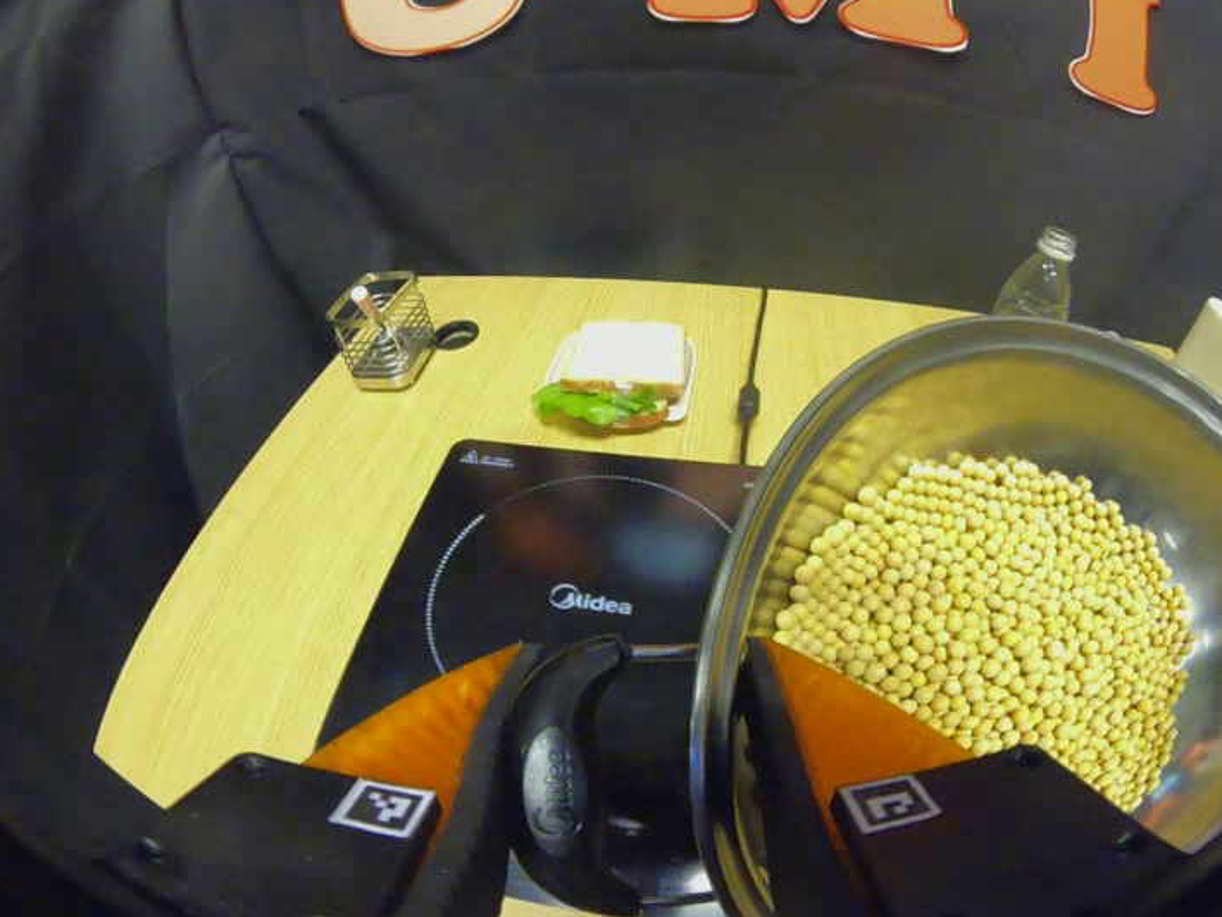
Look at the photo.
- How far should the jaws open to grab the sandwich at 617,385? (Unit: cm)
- Roughly 10 centimeters
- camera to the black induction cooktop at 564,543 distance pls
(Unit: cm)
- Roughly 29 centimeters
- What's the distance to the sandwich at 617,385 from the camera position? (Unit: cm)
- Roughly 41 centimeters
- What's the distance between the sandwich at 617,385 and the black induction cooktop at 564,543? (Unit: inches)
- Roughly 6 inches
